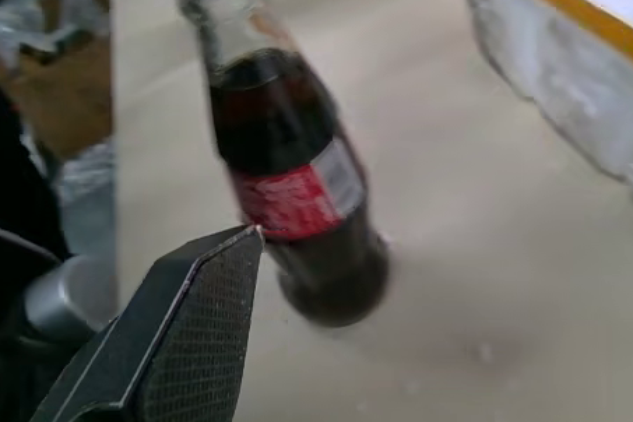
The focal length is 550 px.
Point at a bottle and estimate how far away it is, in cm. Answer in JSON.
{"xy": [282, 141], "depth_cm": 19.1}
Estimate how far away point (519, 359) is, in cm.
25.0
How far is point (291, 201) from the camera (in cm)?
20.4
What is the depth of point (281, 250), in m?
0.23
